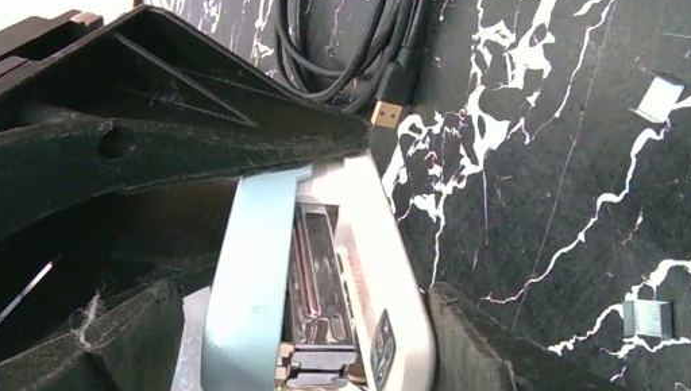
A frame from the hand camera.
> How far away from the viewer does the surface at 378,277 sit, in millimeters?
142mm
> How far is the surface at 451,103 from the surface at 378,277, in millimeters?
140mm
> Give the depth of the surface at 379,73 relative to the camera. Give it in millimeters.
287mm
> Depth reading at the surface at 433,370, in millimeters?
127mm
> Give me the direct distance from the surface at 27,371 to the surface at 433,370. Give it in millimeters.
80mm
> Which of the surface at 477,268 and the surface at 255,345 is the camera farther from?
the surface at 477,268
